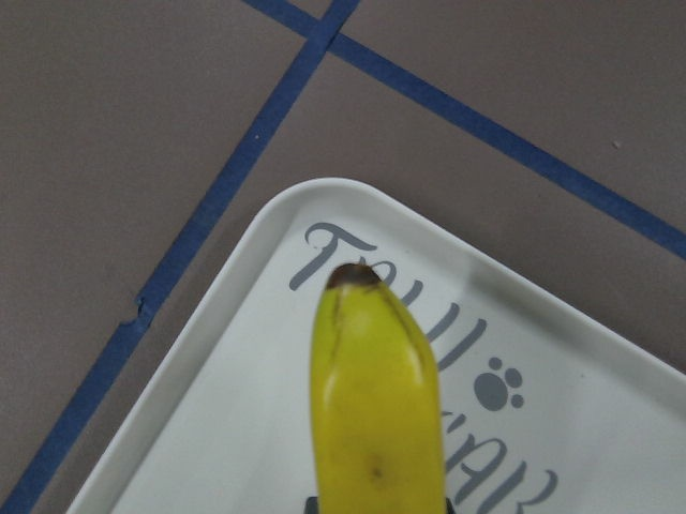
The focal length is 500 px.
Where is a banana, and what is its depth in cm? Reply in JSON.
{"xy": [376, 406], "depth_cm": 13.2}
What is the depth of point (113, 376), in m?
0.186
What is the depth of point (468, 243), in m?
0.197
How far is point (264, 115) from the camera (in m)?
0.201
